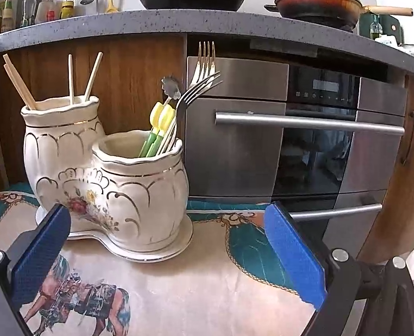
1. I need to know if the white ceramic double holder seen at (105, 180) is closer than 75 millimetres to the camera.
nope
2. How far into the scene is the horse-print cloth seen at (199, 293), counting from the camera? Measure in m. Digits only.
0.199
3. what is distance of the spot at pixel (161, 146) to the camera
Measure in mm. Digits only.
226
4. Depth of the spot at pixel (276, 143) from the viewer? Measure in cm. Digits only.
48.8
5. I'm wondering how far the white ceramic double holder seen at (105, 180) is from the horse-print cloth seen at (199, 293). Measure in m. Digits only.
0.132
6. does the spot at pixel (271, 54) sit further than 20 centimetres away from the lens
yep
